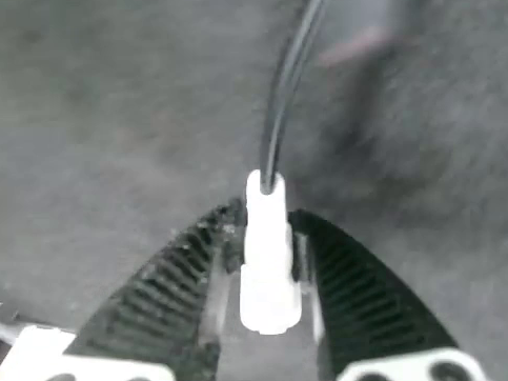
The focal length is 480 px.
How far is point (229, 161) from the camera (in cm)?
13.4
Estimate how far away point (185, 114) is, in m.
0.125
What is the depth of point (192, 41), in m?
0.109
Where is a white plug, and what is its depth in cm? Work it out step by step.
Pixel: (270, 292)
Endpoints: (244, 252), (292, 252)
Size in the image = 292 - 244 = 48 px
Physical size ≈ 1.2 cm
Distance = focal length · physical size / size in the image = 480 · 1.2 / 48 = 12.0 cm
